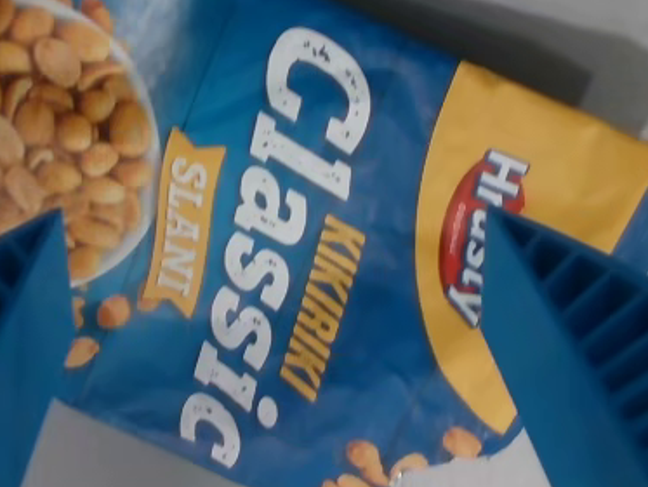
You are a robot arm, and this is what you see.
The camera is separated from the surface at (271, 244) by 286 mm.
The estimated depth of the surface at (355, 105) from the camera is 268 mm.
The estimated depth of the surface at (251, 437) from the camera is 302 mm.
The distance between the lens and the surface at (224, 143) is 273 mm.
